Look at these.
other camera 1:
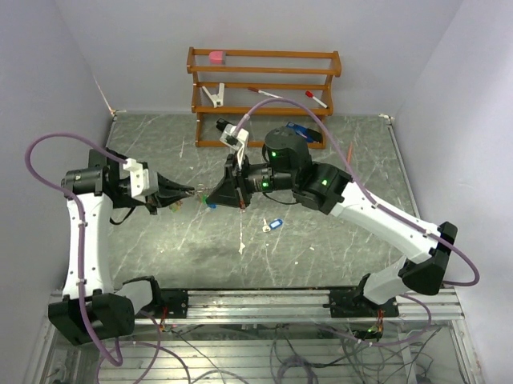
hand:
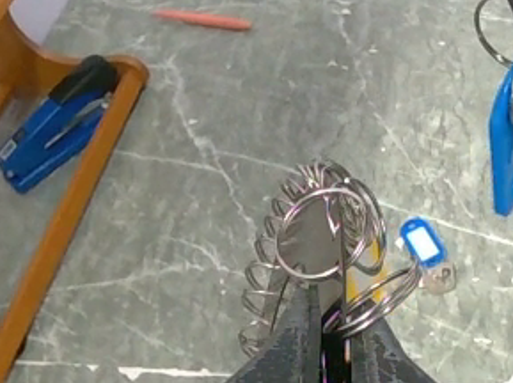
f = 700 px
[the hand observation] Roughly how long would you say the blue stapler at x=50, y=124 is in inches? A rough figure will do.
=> about 6 inches
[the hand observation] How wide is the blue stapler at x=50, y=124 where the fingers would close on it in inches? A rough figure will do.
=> about 2 inches
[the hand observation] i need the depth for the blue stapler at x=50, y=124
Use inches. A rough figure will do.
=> about 26 inches
